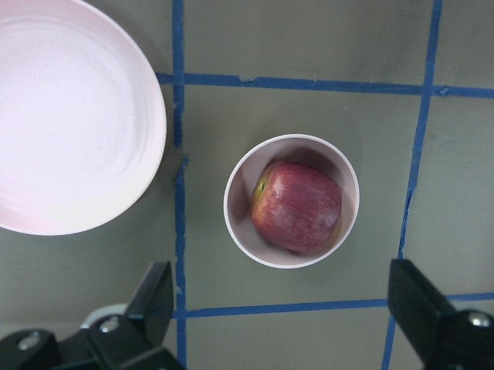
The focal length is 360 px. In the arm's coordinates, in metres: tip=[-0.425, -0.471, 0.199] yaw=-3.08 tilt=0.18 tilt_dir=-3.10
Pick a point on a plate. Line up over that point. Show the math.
Plate: pixel (69, 116)
Spot straight below the gripper: (237, 188)
Error right in the picture: about -0.142 m
Error up in the picture: about 0.066 m
Picture right, in the arm's axes = (cos(yaw), sin(yaw)) = (cos(-3.08), sin(-3.08)) = (-0.998, -0.062)
Picture up, in the arm's axes = (-sin(yaw), cos(yaw)) = (0.062, -0.998)
Move = error right * picture right + error up * picture up = -0.142 * (-0.998, -0.062) + 0.066 * (0.062, -0.998) = (0.146, -0.057) m
Target = tip + move = (-0.425, -0.471) + (0.146, -0.057) = (-0.279, -0.528) m
Length of the move = sqrt(0.146^2 + (-0.057)^2) = 0.157 m
Lined up to begin with (within 0.02 m)? 0.157 >= 0.02, so no
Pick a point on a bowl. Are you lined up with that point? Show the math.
Bowl: pixel (231, 223)
Spot straight below the gripper: (237, 188)
Error right in the picture: about -0.008 m
Error up in the picture: about -0.027 m
Picture right, in the arm's axes = (cos(yaw), sin(yaw)) = (cos(-3.08), sin(-3.08)) = (-0.998, -0.062)
Picture up, in the arm's axes = (-sin(yaw), cos(yaw)) = (0.062, -0.998)
Move = error right * picture right + error up * picture up = -0.008 * (-0.998, -0.062) + (-0.027) * (0.062, -0.998) = (0.006, 0.027) m
Target = tip + move = (-0.425, -0.471) + (0.006, 0.027) = (-0.419, -0.444) m
Length of the move = sqrt(0.006^2 + 0.027^2) = 0.028 m
Lined up (within 0.02 m)? 0.028 >= 0.02, so no
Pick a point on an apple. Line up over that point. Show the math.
Apple: pixel (296, 206)
Spot straight below the gripper: (237, 188)
Error right in the picture: about 0.044 m
Error up in the picture: about -0.009 m
Picture right, in the arm's axes = (cos(yaw), sin(yaw)) = (cos(-3.08), sin(-3.08)) = (-0.998, -0.062)
Picture up, in the arm's axes = (-sin(yaw), cos(yaw)) = (0.062, -0.998)
Move = error right * picture right + error up * picture up = 0.044 * (-0.998, -0.062) + (-0.009) * (0.062, -0.998) = (-0.044, 0.006) m
Target = tip + move = (-0.425, -0.471) + (-0.044, 0.006) = (-0.469, -0.465) m
Length of the move = sqrt((-0.044)^2 + 0.006^2) = 0.044 m
Lined up to begin with (within 0.02 m)? 0.044 >= 0.02, so no
